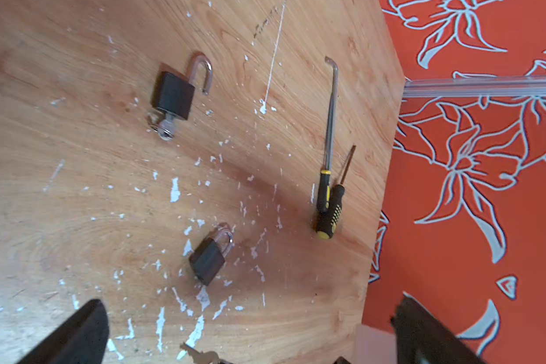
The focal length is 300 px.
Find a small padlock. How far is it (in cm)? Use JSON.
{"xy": [208, 256], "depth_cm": 27.8}
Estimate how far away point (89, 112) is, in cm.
19.8
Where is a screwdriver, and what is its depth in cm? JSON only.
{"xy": [328, 219], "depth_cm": 45.5}
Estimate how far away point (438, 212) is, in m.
0.739
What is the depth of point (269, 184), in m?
0.364
